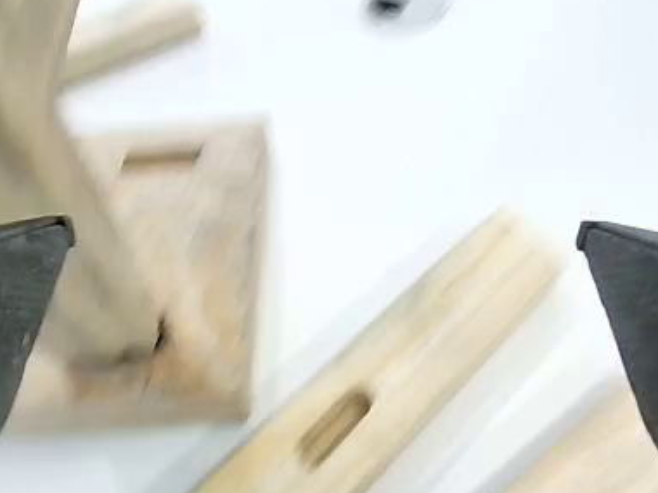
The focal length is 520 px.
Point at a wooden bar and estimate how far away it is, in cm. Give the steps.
Position in the image: (371, 395)
Edge pixels: (301, 391), (378, 473)
Apparent size = √((378 − 301)² + (473 − 391)²) = 112 px
Physical size ≈ 3.7 cm
Distance = focal length × physical size / apparent size = 520 × 3.7 / 112 = 17.2 cm
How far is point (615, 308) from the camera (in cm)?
8.8
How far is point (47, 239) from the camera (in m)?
0.093
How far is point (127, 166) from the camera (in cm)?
25.9
